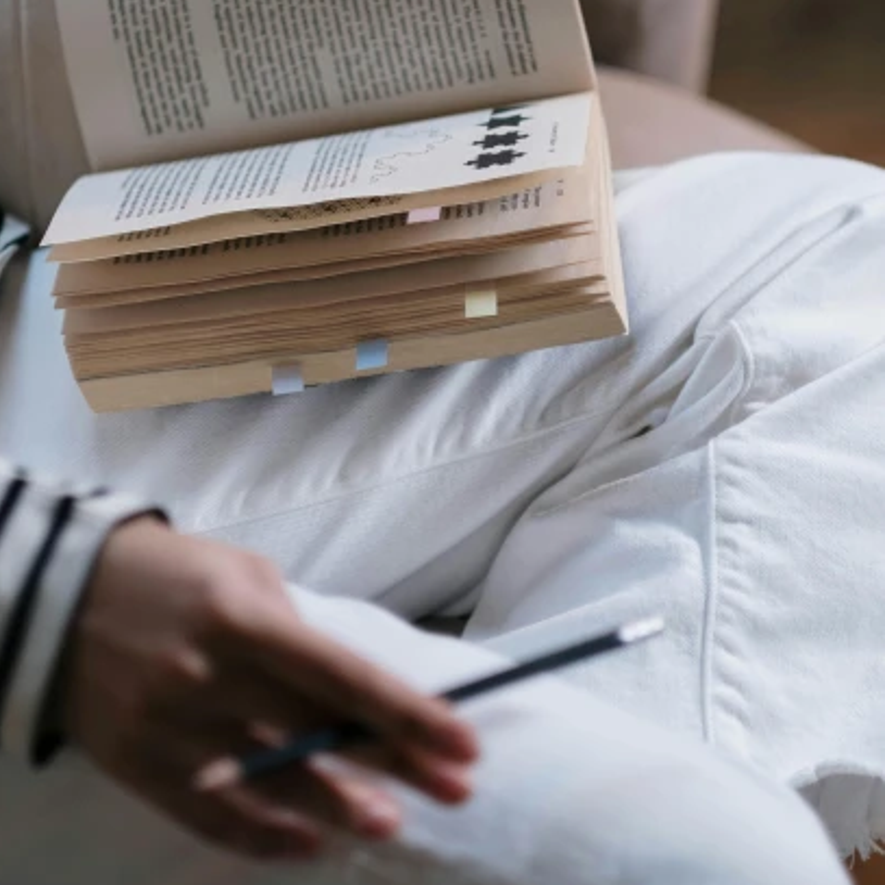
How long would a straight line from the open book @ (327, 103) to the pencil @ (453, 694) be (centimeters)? Around 25.7 cm.
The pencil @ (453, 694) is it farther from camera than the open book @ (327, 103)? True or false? False.
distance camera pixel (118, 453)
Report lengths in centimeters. Approximately 92.2 cm.
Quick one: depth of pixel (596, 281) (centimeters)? Around 87.9 cm.
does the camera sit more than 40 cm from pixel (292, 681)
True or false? True.
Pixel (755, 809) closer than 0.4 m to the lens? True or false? False.
